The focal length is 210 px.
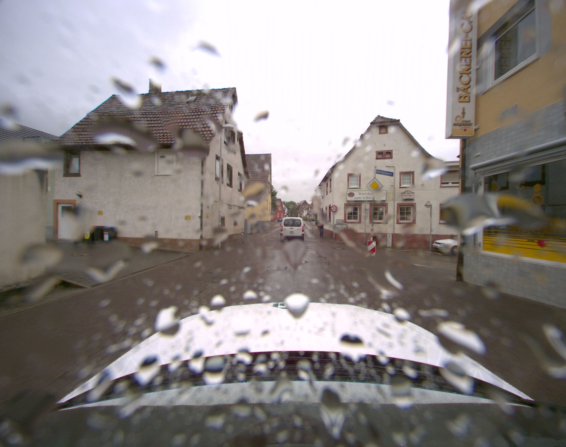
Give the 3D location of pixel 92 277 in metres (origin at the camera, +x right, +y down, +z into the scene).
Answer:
(-4.70, 1.33, 5.11)

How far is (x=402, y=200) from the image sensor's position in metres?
16.6

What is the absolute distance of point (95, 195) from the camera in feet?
35.7

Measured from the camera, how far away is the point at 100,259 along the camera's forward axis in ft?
24.9

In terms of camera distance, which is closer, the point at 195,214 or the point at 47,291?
the point at 47,291

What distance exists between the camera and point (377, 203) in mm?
17105

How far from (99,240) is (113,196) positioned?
2260 millimetres

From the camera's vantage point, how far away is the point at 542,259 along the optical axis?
4.20 metres

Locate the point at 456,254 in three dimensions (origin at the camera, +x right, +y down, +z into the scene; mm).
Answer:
(5001, 925, 6233)

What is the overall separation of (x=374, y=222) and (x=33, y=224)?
58.1ft

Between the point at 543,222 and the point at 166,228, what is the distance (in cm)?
1273

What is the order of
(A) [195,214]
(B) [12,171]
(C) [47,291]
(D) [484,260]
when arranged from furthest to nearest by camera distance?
(A) [195,214] → (D) [484,260] → (C) [47,291] → (B) [12,171]

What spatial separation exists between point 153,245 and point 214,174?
468cm

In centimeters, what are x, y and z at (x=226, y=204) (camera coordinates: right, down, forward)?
(-370, -105, 1296)

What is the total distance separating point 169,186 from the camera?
10.4m

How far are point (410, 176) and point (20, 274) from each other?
1991 cm

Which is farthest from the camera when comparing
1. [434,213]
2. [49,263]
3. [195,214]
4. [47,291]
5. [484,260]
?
[434,213]

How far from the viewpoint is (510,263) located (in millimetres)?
4719

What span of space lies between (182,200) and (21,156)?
20.4 ft

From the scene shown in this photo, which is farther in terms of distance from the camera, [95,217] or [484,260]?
[95,217]

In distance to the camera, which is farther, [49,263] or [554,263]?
[49,263]

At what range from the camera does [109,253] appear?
872 cm

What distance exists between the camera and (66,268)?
576cm
